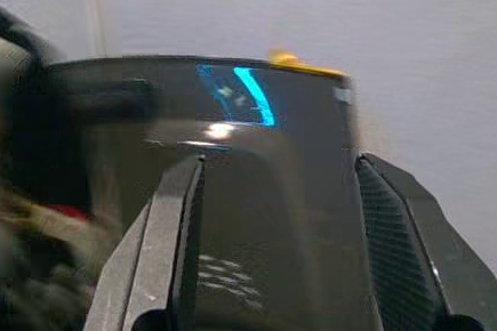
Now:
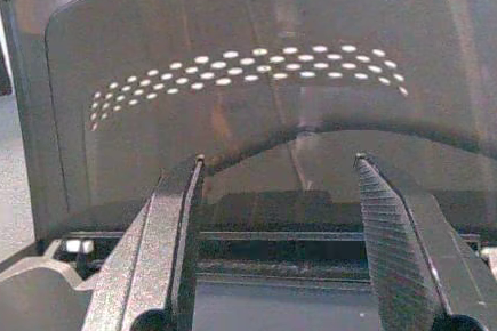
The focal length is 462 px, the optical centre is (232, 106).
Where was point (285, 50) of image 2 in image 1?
hidden
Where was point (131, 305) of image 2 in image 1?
on the gripper
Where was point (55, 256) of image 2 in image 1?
out of view
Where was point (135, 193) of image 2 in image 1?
out of view
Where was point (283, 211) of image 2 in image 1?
out of view
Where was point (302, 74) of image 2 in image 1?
hidden
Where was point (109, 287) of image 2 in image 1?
on the gripper
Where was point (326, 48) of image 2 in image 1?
hidden
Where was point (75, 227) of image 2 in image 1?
out of view
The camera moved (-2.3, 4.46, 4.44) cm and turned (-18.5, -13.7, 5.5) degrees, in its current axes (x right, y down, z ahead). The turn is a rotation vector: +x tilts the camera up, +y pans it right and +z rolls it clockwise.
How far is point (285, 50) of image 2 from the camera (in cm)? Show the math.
Same point in image 1: hidden, so can't triangulate
Depth by eye ≈ 33.5 cm
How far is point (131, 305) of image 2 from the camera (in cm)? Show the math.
Same point in image 1: it moves with the camera, so can't triangulate
Depth by eye ≈ 6.8 cm
